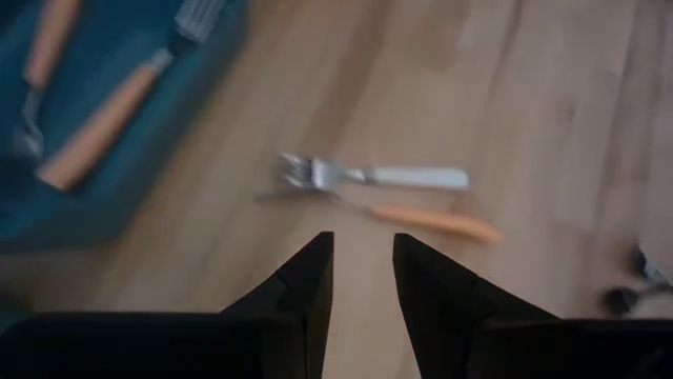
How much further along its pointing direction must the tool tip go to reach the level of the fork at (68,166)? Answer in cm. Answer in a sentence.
In the gripper's forward direction, the gap from the tips to the fork at (68,166) measures 12.7 cm.
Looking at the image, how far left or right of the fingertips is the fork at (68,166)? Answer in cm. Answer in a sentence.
The horizontal offset in the image from the tool tip to the fork at (68,166) is 19.6 cm to the left.
